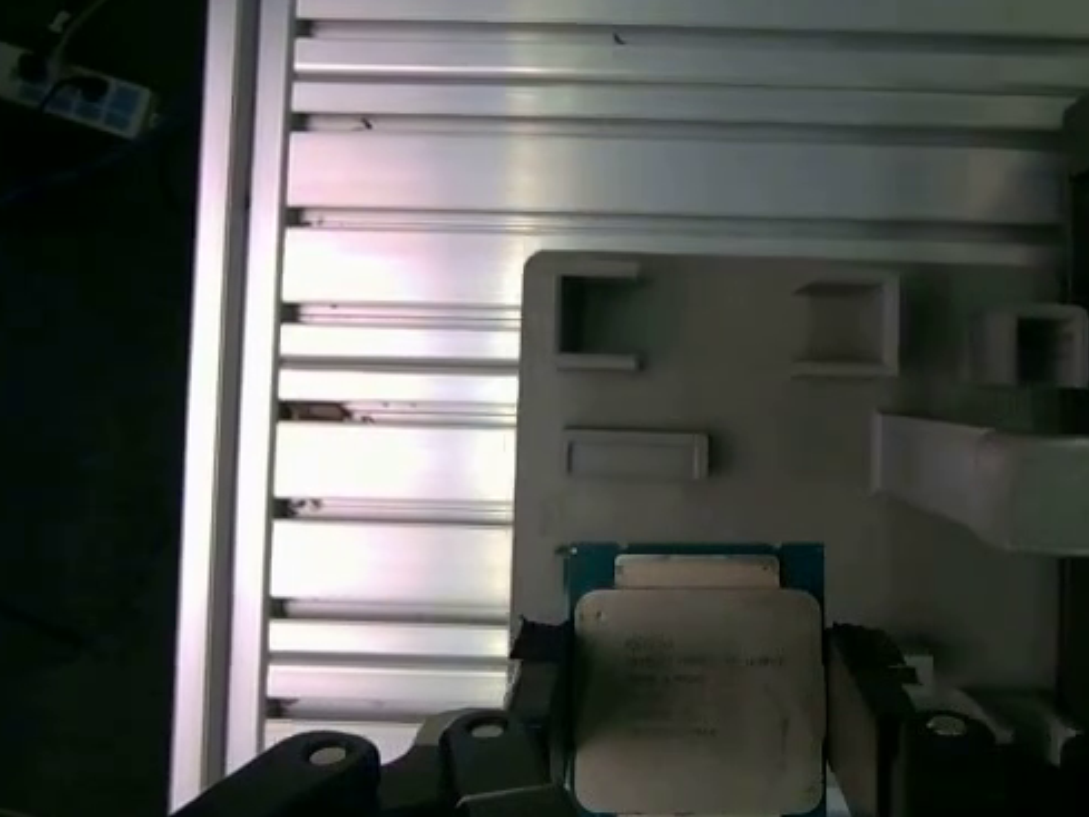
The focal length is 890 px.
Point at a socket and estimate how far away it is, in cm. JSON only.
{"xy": [121, 110], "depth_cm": 116.9}
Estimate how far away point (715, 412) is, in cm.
35.1
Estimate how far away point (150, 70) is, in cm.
119.2
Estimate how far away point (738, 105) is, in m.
0.365
